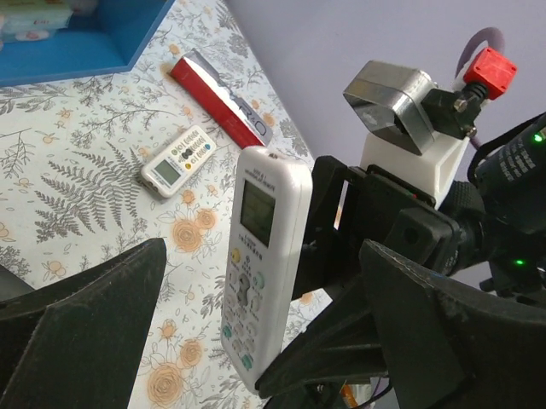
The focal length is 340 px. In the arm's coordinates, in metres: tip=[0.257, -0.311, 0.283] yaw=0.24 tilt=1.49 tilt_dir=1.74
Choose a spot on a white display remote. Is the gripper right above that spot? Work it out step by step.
White display remote: pixel (256, 213)
Where the gripper would land: (263, 247)
Gap right in the picture: about -0.005 m
Gap up in the picture: about 0.016 m
Picture right, in the arm's axes = (cos(yaw), sin(yaw)) = (cos(0.24), sin(0.24)) = (0.971, 0.238)
Picture up, in the arm's axes = (-sin(yaw), cos(yaw)) = (-0.238, 0.971)
Move = gap right * picture right + gap up * picture up = -0.005 * (0.971, 0.238) + 0.016 * (-0.238, 0.971) = (-0.009, 0.014) m
Goal = tip + move = (0.257, -0.311) + (-0.009, 0.014) = (0.248, -0.297) m
Distance to move = sqrt((-0.009)^2 + 0.014^2) = 0.017 m
Lined up (within 0.02 m)? 0.017 < 0.02, so yes
